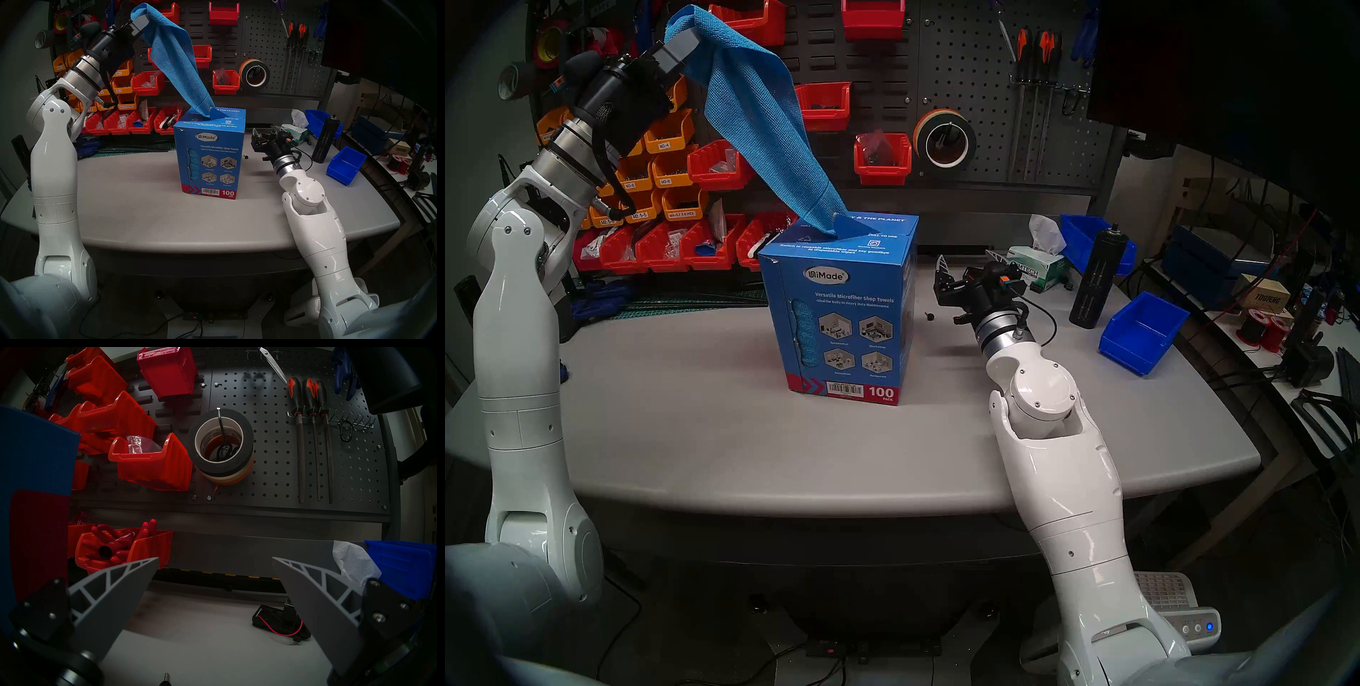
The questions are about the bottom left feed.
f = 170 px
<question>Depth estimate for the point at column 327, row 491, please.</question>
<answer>The point at column 327, row 491 sits about 34.8 centimetres away.</answer>
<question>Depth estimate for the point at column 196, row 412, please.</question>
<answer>The point at column 196, row 412 sits about 40.2 centimetres away.</answer>
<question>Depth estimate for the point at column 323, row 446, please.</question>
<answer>The point at column 323, row 446 sits about 35.2 centimetres away.</answer>
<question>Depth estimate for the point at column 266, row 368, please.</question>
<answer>The point at column 266, row 368 sits about 38.2 centimetres away.</answer>
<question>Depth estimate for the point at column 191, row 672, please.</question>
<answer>The point at column 191, row 672 sits about 17.3 centimetres away.</answer>
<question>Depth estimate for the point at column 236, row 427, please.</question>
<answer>The point at column 236, row 427 sits about 27.0 centimetres away.</answer>
